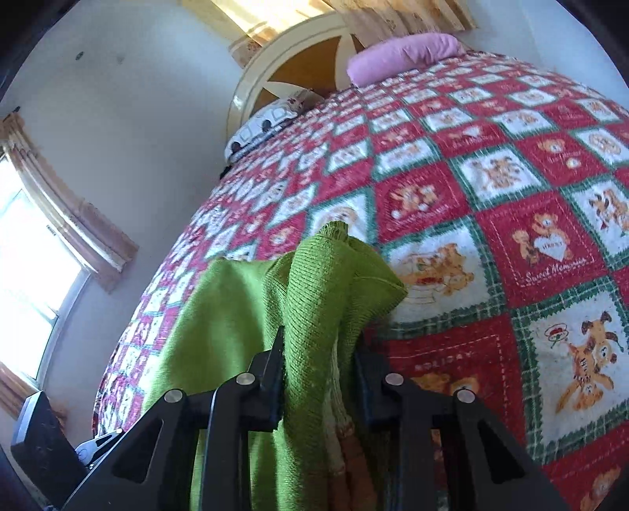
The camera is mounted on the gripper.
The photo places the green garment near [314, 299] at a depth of ninety-four millimetres.
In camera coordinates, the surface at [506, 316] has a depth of one hundred seven millimetres.
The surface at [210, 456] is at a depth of forty-three millimetres.
